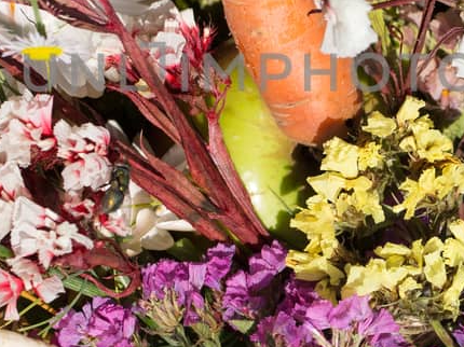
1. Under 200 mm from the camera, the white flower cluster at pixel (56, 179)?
no
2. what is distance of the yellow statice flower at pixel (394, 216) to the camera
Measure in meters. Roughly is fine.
approx. 0.32 m
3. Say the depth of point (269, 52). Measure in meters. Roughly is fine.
approx. 0.32 m
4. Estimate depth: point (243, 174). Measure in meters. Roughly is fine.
approx. 0.33 m
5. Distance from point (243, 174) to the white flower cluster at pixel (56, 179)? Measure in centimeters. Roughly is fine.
approx. 4 cm
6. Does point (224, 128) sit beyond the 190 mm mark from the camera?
yes
